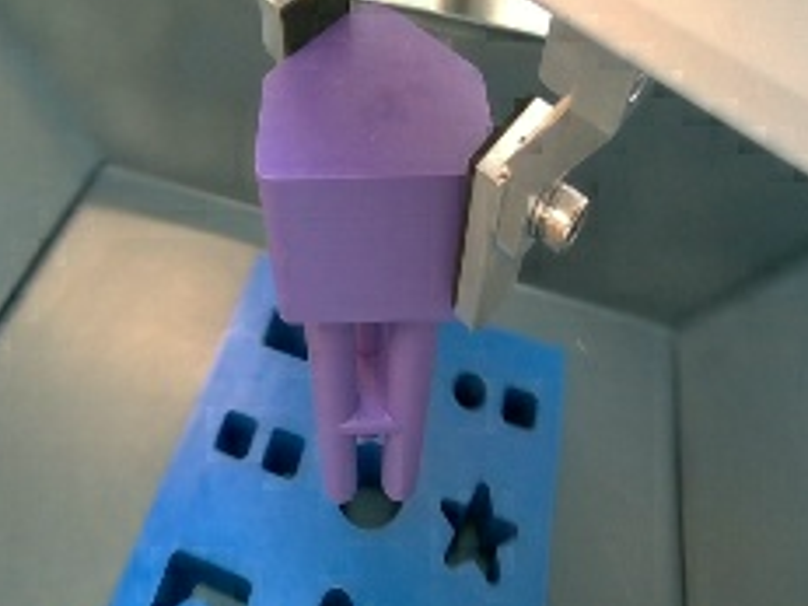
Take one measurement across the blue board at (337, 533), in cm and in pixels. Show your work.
Actual size ≈ 22.5 cm
Edge pixels: (166, 483), (542, 593)
Apparent size = √((542 − 166)² + (593 − 483)²) = 392 px
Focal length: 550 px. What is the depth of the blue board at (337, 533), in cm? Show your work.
Depth = focal length × actual size / apparent size = 550 × 22.5 / 392 = 31.6 cm
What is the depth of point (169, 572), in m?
0.313
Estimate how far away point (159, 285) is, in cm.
46.5
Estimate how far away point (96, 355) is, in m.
0.431
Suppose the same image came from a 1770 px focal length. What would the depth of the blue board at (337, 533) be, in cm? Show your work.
Depth = focal length × actual size / apparent size = 1770 × 22.5 / 392 = 101.6 cm
